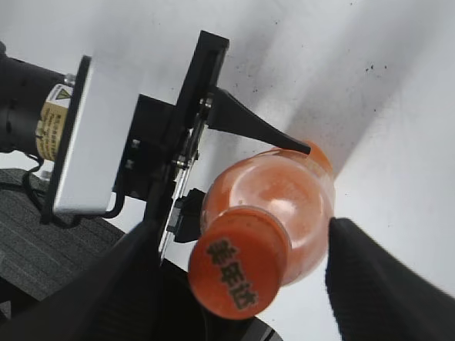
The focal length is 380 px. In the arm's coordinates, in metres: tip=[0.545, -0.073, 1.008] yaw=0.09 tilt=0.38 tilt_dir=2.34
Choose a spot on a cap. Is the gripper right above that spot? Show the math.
Cap: at (237, 265)
Spot straight below the gripper: (244, 249)
Offset right in the image ≈ 0.000 m
Offset up in the image ≈ -0.003 m
Image right, in the arm's axes = (cos(yaw), sin(yaw)) = (cos(0.09), sin(0.09)) = (0.996, 0.090)
Image up, in the arm's axes = (-sin(yaw), cos(yaw)) = (-0.090, 0.996)
Move = offset right × image right + offset up × image up = 0.000 × (0.996, 0.090) + (-0.003) × (-0.090, 0.996) = (0.000, -0.003) m
Goal = tip + move = (0.545, -0.073) + (0.000, -0.003) = (0.545, -0.076) m
Distance to move = √(0.000² + (-0.003)²) = 0.003 m
Lined up (within 0.02 m)? 0.003 < 0.02, so yes
